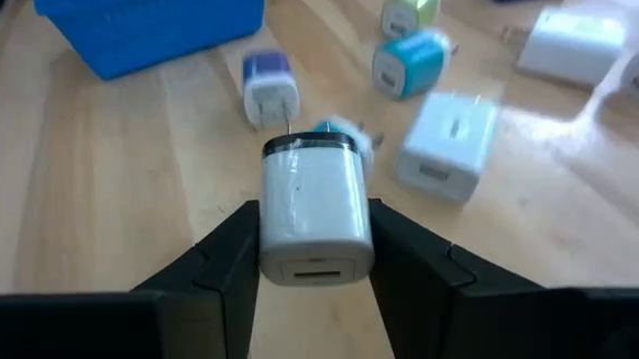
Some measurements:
(1) If the arm must grab whichever item is horizontally nearer the left edge of the image, which does it take, the teal charger located at (411, 62) or the white wall charger located at (314, 208)?
Solution: The white wall charger
(2) If the camera may only move in a straight line, which of the white wall charger located at (314, 208) or the teal charger located at (411, 62) is the shorter trip to bump?
Solution: The white wall charger
(3) Assuming they are the same real size, which would fill more of this camera's frame, the teal charger located at (411, 62) or the white wall charger located at (314, 208)?
Solution: The white wall charger
(4) In the image, which direction should the white wall charger located at (314, 208) be nudged to increase its distance from the teal charger located at (411, 62), left or right?
Solution: Left
